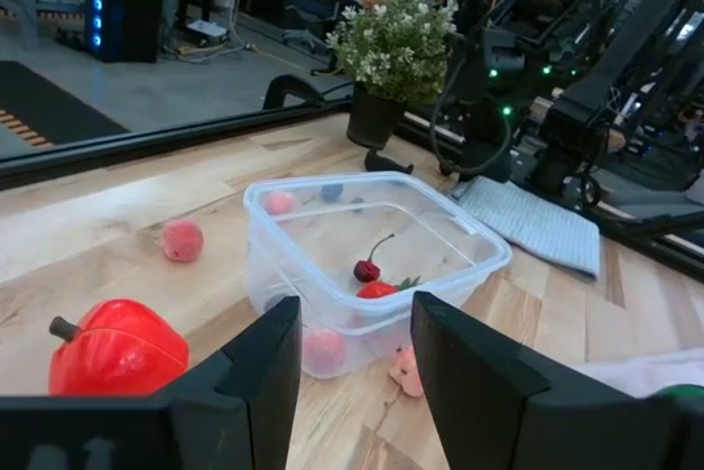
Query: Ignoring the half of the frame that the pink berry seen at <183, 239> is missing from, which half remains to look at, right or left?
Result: Left
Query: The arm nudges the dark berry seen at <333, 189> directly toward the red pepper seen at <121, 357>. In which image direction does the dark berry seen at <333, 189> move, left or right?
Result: Left
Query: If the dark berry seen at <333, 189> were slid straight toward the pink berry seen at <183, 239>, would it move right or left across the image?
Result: Left
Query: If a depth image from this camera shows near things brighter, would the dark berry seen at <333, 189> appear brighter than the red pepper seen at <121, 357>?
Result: No
